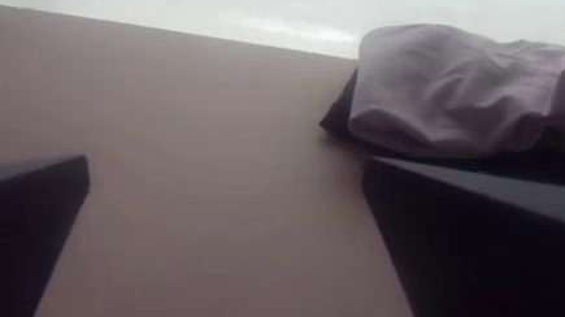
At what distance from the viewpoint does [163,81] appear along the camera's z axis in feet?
1.526

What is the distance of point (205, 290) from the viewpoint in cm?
24.5

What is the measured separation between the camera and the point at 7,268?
6.7cm

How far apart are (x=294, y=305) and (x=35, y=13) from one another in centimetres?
65.5

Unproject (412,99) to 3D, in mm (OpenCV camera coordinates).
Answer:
(107, -45, 355)

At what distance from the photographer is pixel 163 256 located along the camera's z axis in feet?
0.857

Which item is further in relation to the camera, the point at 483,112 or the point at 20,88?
the point at 20,88

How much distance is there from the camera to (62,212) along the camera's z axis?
89 millimetres

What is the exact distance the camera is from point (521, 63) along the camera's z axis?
0.349 m

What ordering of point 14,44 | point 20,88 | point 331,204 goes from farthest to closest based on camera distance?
point 14,44 > point 20,88 > point 331,204

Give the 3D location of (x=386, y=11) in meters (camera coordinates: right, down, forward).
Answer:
(0.160, -0.215, 0.633)

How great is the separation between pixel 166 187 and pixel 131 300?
0.105 m

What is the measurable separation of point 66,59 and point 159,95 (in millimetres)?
157

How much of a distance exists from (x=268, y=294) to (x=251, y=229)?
0.056 metres

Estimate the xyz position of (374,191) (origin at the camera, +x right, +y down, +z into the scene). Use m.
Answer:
(0.023, 0.009, 0.108)

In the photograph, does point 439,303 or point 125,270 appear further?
point 125,270

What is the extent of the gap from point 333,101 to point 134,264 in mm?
273

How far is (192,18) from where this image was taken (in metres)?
0.718

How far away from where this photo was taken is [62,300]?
220 mm

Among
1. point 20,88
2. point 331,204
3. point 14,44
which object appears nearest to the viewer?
point 331,204

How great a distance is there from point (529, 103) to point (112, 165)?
321 millimetres

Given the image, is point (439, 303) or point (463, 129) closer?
point (439, 303)

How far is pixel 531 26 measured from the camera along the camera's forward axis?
1.928ft
